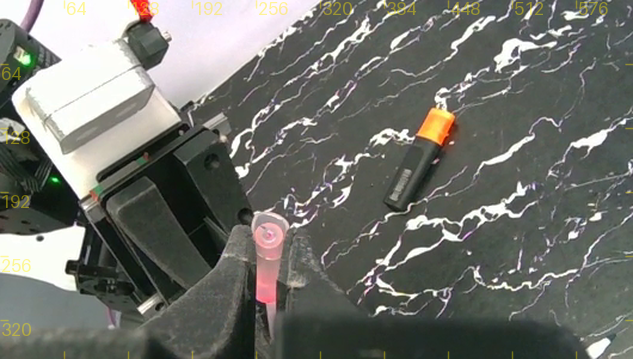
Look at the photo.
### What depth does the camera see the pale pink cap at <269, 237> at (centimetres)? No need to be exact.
13cm

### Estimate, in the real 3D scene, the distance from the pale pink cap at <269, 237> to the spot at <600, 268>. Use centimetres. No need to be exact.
35cm

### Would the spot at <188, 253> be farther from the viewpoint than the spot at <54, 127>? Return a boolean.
true

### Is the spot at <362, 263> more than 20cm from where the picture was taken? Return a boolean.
true

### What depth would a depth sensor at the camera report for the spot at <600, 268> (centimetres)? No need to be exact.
39cm

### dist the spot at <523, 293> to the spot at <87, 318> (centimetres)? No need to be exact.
52cm

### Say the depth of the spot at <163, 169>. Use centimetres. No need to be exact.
23cm

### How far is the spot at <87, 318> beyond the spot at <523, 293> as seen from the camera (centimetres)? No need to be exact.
24cm

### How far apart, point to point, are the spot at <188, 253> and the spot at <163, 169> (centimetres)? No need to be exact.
4cm

